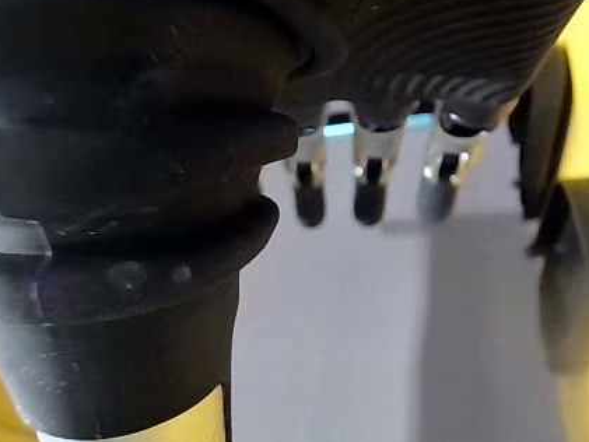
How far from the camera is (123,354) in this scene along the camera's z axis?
69mm

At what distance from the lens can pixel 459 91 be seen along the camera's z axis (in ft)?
0.321

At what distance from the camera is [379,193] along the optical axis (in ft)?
0.595

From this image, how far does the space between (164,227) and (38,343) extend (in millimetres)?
27

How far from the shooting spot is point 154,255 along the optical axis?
0.062m

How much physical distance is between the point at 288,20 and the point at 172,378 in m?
0.062

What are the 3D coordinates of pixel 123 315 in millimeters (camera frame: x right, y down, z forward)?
(-25, 14, 63)

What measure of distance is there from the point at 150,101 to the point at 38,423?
2.43 inches

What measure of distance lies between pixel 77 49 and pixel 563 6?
77 mm

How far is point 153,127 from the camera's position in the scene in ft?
0.187

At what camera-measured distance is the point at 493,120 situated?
0.112 m

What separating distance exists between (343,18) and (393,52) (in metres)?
0.018

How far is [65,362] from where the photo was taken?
0.067 meters

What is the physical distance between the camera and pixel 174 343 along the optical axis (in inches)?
2.86

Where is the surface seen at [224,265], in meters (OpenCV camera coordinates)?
(-0.011, 0.007, 0.068)

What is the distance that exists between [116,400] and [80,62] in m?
0.054

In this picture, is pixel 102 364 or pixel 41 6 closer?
pixel 41 6

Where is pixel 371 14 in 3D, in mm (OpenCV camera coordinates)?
(13, -34, 74)

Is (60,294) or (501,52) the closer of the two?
(60,294)

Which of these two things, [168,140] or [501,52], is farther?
[501,52]

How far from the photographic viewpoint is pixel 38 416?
0.074 metres
